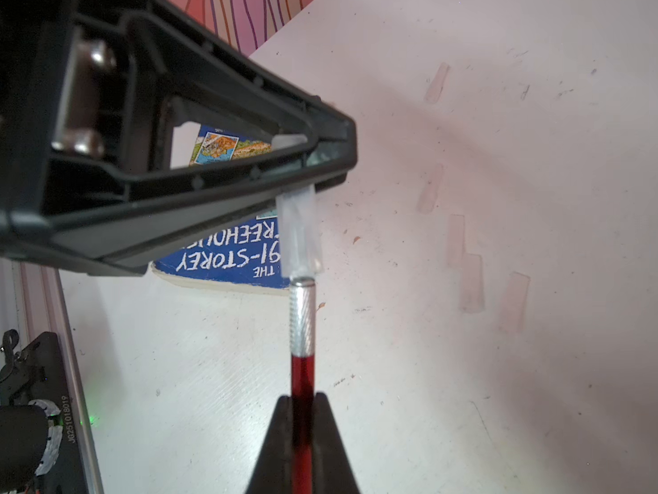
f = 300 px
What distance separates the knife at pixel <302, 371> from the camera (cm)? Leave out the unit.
8.6
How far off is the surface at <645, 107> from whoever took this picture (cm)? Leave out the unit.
26.0
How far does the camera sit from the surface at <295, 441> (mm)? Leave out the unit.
74
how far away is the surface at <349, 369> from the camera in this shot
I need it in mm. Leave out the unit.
236
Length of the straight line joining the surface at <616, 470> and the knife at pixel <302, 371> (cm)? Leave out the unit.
21.5
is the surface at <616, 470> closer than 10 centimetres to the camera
nope
